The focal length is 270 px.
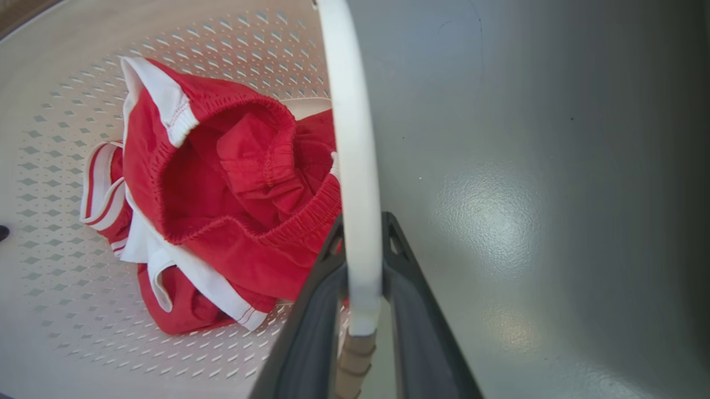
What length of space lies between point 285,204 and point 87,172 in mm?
215

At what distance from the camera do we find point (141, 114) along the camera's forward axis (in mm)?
163

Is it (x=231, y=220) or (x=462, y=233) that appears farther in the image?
(x=462, y=233)

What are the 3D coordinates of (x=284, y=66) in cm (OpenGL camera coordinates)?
(-5.4, 10.2, -20.7)

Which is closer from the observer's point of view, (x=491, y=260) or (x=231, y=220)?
(x=231, y=220)

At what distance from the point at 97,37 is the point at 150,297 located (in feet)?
0.643

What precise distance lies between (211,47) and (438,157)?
193 mm

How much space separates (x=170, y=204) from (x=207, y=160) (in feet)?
0.120

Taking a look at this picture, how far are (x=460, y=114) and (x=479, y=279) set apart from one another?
0.457ft

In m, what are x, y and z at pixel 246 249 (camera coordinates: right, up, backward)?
(-0.072, -0.033, -0.180)

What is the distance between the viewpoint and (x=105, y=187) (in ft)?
0.780

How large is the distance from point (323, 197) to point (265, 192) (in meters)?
0.038

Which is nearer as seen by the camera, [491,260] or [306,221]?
[306,221]

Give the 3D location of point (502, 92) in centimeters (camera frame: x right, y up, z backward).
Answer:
(12.4, 8.9, -22.3)

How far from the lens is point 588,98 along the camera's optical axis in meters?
0.196

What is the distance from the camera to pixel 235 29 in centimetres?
17.4

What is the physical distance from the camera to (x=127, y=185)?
0.593 feet

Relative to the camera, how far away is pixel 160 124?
0.519ft

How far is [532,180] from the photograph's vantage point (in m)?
0.216

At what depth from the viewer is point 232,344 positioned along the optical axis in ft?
0.633

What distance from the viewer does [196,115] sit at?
15.0 cm
